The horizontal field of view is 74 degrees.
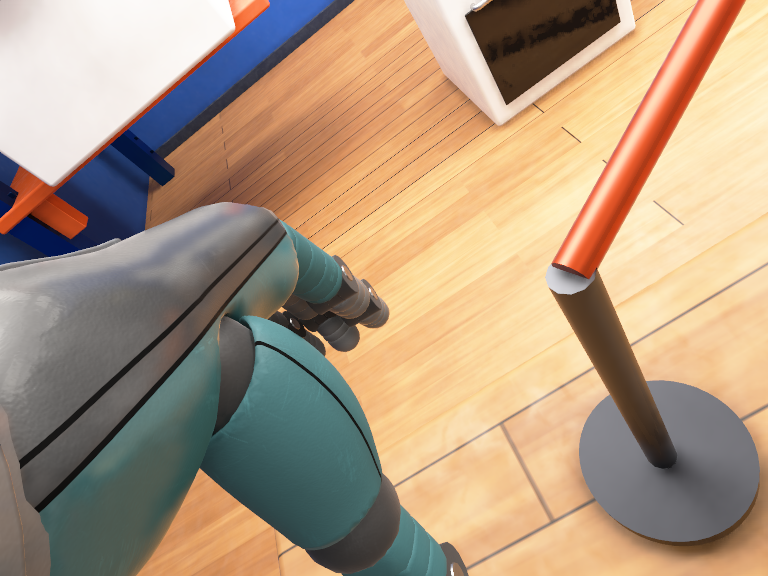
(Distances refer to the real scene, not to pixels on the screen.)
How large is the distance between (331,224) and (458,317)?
91.0 cm

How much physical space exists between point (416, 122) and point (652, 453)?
2245 millimetres

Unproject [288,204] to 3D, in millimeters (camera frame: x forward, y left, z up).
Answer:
(2649, 493, 431)

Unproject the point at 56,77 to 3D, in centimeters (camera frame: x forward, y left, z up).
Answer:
(170.8, 108.9, 70.0)

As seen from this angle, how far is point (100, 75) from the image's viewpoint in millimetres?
1740

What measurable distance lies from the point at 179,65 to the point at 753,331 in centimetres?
188.4

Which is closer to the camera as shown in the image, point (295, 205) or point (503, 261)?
point (503, 261)

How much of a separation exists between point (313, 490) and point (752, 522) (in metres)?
0.408

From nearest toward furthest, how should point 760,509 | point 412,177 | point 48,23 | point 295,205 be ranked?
point 760,509, point 48,23, point 412,177, point 295,205

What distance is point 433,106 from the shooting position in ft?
7.949

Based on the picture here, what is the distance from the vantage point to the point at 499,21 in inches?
70.10

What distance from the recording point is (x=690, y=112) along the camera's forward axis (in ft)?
5.349

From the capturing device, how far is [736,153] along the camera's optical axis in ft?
4.825

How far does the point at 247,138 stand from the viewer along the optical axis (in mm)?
3385

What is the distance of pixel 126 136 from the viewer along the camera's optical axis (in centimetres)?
343.9

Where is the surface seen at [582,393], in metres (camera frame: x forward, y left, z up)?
(0.477, -0.184, -0.098)

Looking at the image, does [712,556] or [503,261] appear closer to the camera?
[712,556]

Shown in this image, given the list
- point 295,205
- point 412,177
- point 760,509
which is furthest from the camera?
point 295,205

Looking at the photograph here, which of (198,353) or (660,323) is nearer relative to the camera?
(198,353)

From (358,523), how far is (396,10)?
141.44 inches

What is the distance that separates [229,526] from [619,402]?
1727 millimetres

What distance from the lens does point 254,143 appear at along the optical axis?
328.3 cm

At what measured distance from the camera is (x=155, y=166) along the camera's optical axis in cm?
362.6
